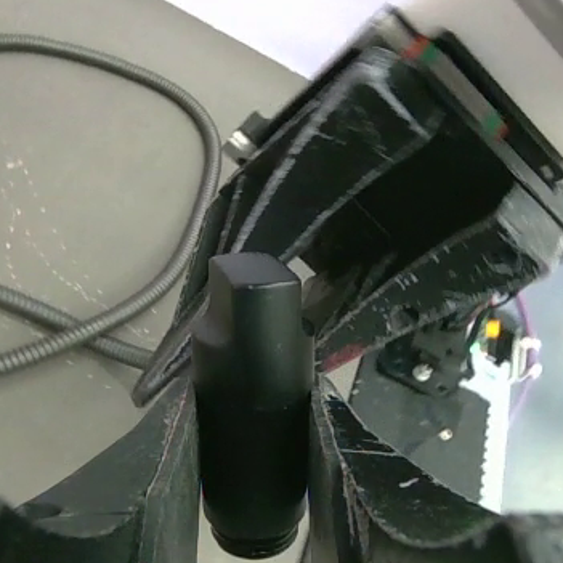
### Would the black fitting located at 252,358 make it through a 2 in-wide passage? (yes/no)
Yes.

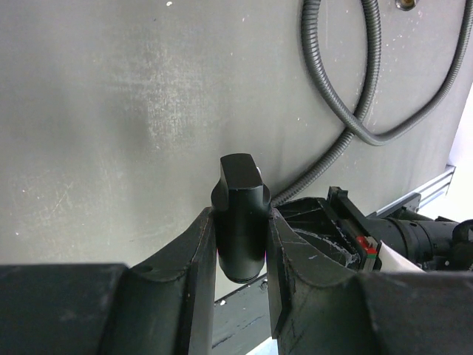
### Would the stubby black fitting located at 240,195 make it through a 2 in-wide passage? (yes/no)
Yes.

